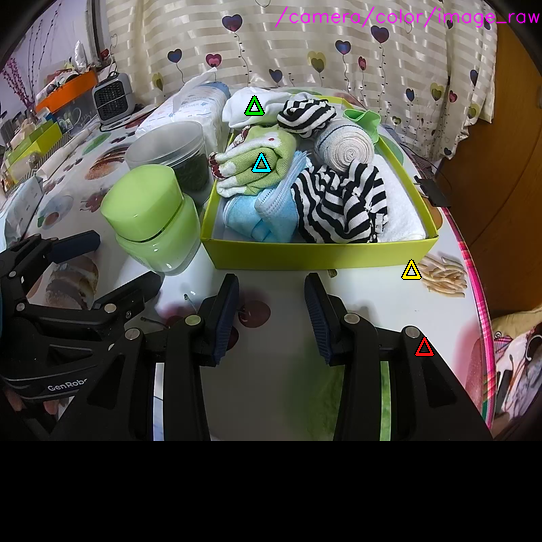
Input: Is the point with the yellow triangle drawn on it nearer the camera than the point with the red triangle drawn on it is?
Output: No.
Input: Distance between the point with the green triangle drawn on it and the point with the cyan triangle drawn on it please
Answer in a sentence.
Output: The vector from the point with the green triangle drawn on it to the point with the cyan triangle drawn on it has a length of 7.7 centimeters.
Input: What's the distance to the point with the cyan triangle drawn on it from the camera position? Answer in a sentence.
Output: In this image, the depth of the point with the cyan triangle drawn on it is roughly 11.7 centimeters.
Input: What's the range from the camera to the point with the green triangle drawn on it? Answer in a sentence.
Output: The camera sees the point with the green triangle drawn on it at a depth of 15.6 centimeters.
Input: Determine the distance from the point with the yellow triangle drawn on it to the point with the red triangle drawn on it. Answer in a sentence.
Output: The distance from the point with the yellow triangle drawn on it to the point with the red triangle drawn on it is 9.0 centimeters.
